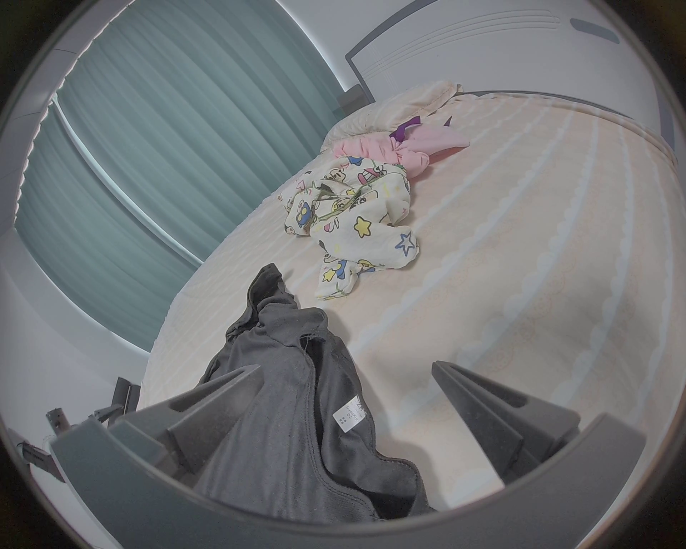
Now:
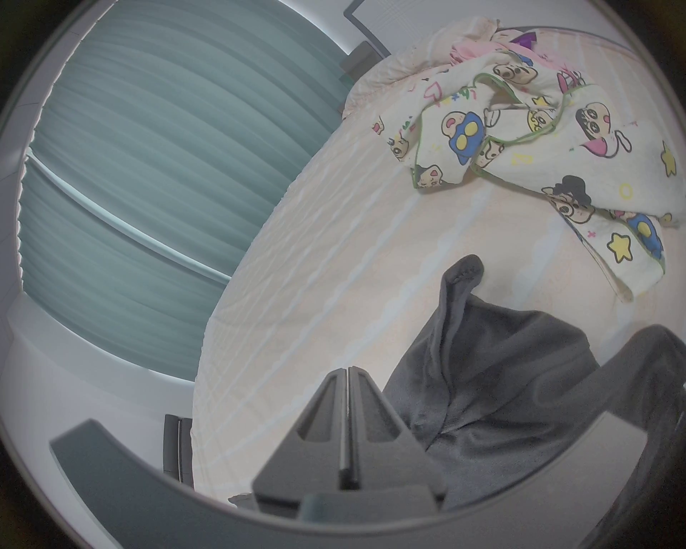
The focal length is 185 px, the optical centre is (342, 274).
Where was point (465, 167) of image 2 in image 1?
[302, 229]
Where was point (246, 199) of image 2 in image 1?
[230, 199]
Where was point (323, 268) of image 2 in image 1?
[249, 267]
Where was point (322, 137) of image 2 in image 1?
[305, 159]
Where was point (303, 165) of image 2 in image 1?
[284, 180]
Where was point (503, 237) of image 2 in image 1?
[302, 265]
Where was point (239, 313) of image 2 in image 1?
[201, 289]
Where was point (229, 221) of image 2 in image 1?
[212, 214]
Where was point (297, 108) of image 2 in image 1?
[289, 131]
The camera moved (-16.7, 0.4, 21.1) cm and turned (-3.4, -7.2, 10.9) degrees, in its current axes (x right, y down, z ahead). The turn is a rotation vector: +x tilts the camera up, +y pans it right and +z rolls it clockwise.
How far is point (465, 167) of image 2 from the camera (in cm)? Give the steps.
Match in image 1: (302, 229)
Lens distortion: too large to triangulate
Depth ≈ 13.8 cm
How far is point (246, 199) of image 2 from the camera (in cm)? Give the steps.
Match in image 1: (230, 199)
Lens distortion: too large to triangulate
Depth ≈ 108.9 cm
